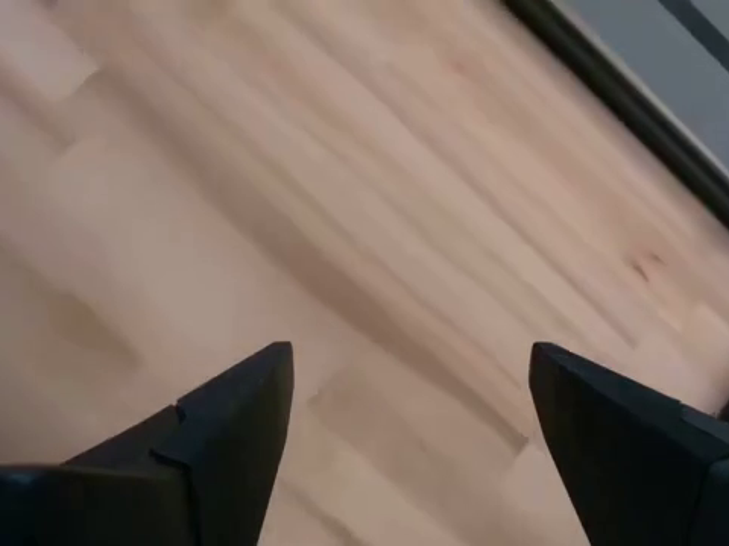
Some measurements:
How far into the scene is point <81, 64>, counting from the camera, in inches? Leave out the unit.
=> 13.8
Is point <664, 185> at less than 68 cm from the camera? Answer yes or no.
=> yes
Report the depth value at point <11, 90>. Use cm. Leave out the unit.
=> 34.2
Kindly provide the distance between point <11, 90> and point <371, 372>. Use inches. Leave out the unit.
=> 12.6
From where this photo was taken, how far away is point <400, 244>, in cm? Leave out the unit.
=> 37.5
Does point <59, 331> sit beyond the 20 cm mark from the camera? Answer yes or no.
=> yes
